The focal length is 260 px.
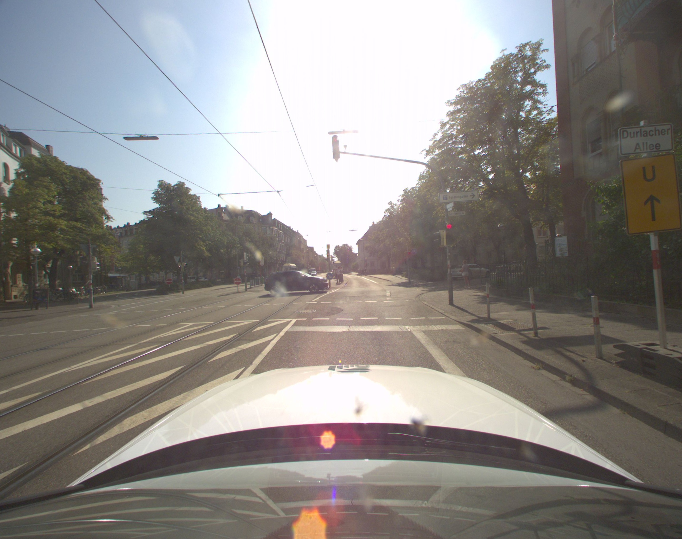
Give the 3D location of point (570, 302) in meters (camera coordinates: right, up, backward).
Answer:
(6.32, -0.95, -7.17)

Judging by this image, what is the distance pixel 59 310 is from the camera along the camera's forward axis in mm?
14851

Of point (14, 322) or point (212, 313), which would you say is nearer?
point (212, 313)

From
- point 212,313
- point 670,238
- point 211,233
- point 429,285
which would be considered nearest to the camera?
point 670,238

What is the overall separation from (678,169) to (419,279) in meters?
22.2

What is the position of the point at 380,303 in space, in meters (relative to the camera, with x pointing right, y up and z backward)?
(1.43, -1.48, -10.62)

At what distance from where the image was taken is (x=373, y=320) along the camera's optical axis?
721cm

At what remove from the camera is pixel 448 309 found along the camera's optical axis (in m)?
8.66

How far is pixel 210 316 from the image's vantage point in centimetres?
927

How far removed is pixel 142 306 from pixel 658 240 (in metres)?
20.9

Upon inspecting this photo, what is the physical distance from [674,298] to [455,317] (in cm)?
422

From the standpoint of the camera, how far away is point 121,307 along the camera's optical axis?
15.4m

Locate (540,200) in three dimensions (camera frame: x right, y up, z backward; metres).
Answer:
(13.02, 4.47, -17.08)

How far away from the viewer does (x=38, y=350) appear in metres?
5.70

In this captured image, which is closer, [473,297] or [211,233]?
[473,297]

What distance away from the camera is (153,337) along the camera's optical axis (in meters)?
6.42

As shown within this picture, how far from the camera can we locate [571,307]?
7031 millimetres

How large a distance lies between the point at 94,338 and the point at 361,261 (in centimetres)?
7266

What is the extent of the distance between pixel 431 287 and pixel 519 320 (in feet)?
39.5

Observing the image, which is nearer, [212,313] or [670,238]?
[670,238]

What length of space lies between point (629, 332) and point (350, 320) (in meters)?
5.72

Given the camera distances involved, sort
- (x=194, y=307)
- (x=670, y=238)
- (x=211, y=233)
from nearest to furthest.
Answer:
(x=670, y=238) < (x=194, y=307) < (x=211, y=233)

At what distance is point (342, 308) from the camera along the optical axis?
9.81 metres
